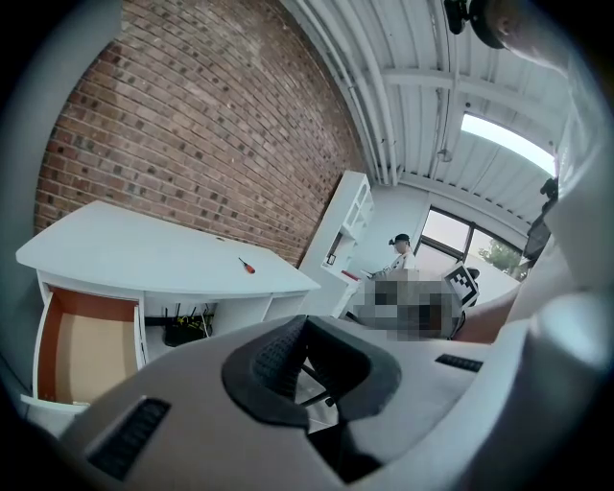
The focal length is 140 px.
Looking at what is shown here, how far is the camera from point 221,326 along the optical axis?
890mm

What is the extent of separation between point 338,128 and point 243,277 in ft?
5.704

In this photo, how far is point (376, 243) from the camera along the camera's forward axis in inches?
100.62

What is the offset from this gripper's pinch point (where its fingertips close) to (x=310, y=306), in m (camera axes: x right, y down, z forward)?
(0.050, 0.619, 1.449)

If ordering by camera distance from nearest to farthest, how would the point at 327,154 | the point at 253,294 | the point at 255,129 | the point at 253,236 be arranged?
1. the point at 253,294
2. the point at 255,129
3. the point at 253,236
4. the point at 327,154

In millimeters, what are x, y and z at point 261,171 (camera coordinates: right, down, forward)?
(-312, -540, 949)

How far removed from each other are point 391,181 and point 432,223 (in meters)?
1.193

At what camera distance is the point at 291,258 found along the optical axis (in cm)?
161.5

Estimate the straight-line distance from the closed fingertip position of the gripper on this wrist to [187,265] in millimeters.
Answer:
508

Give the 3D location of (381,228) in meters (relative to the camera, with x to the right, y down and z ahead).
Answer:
(1.438, -0.337, 2.553)

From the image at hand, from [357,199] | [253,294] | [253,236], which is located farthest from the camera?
[357,199]

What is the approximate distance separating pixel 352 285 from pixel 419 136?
2.236 metres

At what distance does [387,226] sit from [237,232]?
2548mm

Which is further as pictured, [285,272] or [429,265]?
[429,265]

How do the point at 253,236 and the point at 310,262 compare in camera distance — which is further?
the point at 310,262

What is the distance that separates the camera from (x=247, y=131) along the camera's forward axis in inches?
29.52

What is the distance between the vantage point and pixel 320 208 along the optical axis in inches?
65.57

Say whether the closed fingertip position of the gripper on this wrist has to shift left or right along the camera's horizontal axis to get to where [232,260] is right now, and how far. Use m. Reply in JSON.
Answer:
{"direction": "left", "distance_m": 0.360}

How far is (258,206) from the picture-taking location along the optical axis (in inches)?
41.65

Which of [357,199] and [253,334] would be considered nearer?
[253,334]

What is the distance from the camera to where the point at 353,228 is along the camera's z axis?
6.128ft

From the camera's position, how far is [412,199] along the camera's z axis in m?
2.359

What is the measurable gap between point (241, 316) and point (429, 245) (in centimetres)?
331.7

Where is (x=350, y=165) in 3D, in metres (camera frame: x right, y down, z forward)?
(0.626, -1.121, 1.806)

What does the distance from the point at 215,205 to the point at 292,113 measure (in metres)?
0.904

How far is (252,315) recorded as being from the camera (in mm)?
719

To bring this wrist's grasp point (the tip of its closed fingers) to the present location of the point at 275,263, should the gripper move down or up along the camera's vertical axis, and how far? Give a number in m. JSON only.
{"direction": "down", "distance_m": 0.059}
